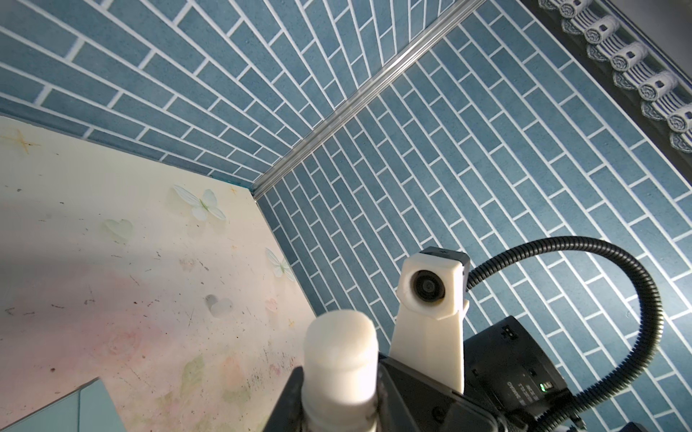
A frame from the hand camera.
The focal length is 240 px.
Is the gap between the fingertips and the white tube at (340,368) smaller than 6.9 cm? yes
